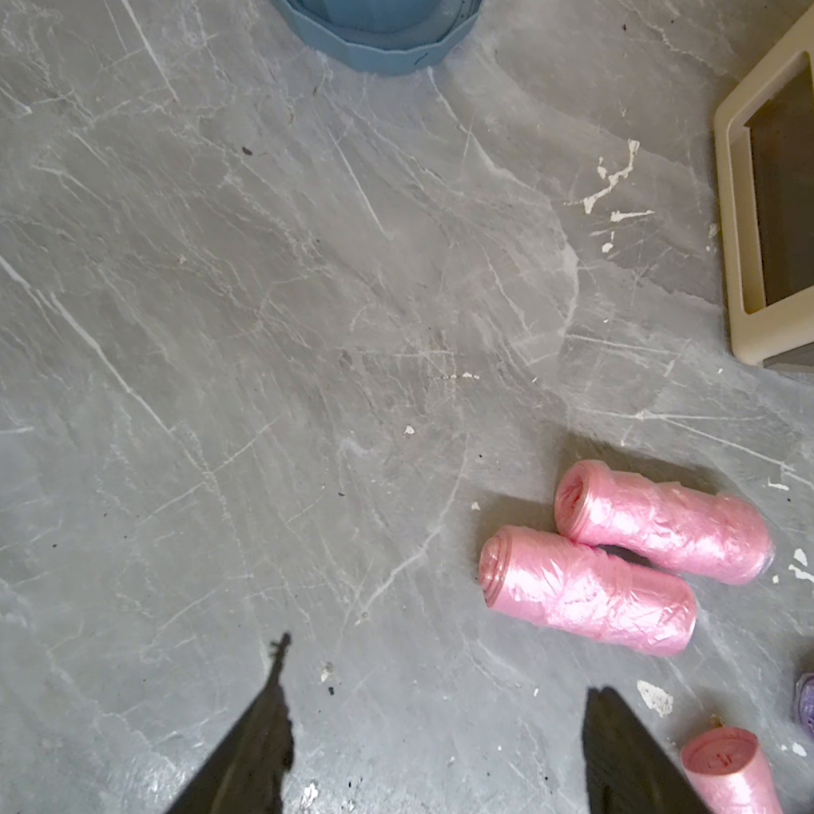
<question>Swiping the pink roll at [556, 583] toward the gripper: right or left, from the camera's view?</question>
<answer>left</answer>
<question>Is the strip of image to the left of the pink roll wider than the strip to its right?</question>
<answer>yes</answer>
